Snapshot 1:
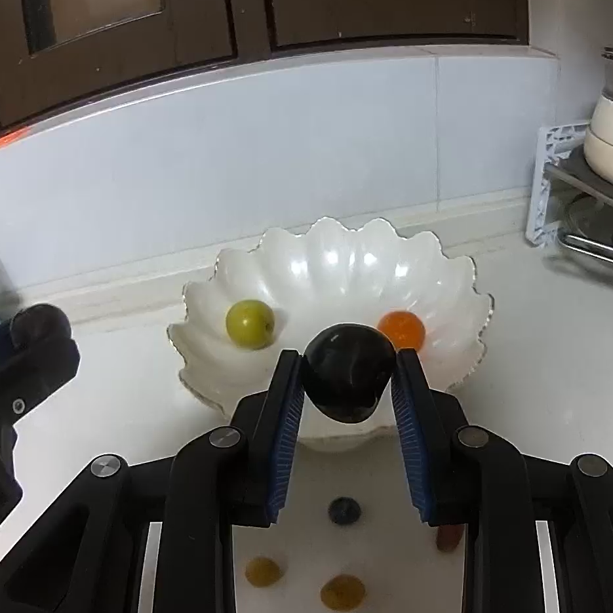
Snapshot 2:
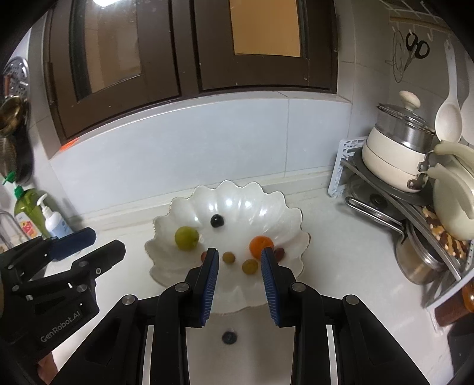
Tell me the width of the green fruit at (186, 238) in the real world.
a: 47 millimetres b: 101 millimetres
a: 47 millimetres
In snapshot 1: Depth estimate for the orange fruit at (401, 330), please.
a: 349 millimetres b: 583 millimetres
a: 349 millimetres
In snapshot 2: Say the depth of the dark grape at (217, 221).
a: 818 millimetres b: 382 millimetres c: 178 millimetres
b: 382 millimetres
